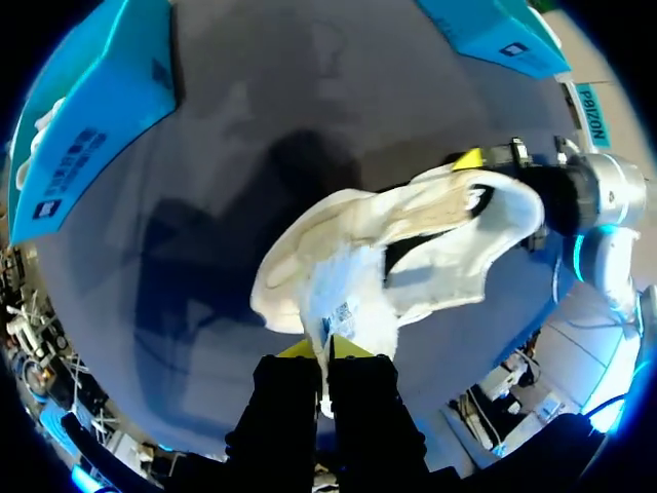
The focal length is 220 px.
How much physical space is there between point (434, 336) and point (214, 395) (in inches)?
14.18

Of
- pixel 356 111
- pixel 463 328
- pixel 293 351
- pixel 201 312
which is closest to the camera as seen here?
pixel 293 351

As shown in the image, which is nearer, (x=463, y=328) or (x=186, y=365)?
(x=186, y=365)

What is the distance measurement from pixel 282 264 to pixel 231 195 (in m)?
0.098

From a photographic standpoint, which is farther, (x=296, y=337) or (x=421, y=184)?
(x=296, y=337)

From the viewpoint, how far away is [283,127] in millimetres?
194

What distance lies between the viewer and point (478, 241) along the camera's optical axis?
184mm

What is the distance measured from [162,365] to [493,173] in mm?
491

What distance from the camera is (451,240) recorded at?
20.0cm

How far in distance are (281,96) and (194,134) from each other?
104 millimetres

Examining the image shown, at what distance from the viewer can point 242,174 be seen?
199mm

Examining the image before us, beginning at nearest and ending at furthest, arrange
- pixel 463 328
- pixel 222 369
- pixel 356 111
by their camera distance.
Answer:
pixel 356 111, pixel 222 369, pixel 463 328

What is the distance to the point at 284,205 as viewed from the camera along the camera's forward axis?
21.3cm

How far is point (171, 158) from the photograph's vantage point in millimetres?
181

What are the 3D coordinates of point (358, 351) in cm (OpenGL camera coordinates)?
(1.5, -4.8, -9.6)

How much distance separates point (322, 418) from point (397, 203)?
35.5 centimetres

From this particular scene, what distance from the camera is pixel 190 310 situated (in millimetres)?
223

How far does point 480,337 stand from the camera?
299 mm

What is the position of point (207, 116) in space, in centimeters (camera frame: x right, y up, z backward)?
(-13.0, 14.7, -17.7)

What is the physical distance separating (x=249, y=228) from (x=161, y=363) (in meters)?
0.273

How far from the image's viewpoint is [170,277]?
21.1cm

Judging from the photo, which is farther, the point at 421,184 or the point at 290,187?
the point at 290,187

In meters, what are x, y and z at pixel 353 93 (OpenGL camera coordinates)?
(0.030, 0.174, -0.193)
